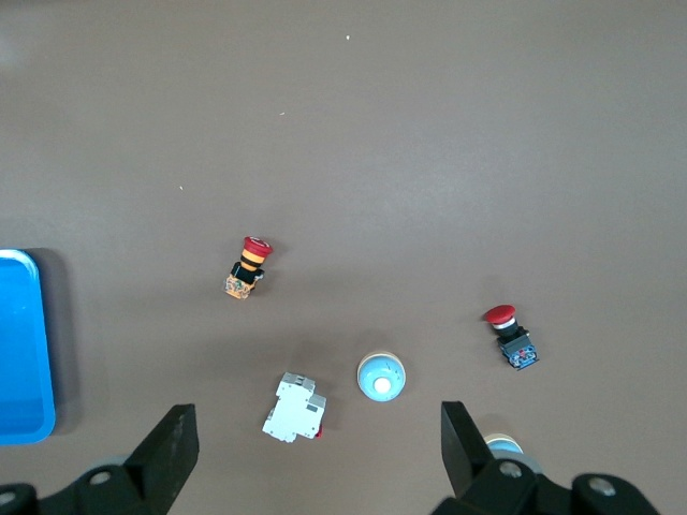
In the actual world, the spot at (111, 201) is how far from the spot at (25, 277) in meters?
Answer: 0.162 m or so.
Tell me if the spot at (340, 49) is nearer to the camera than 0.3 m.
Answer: nope
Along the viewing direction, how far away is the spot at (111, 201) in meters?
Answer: Close to 0.558 m.
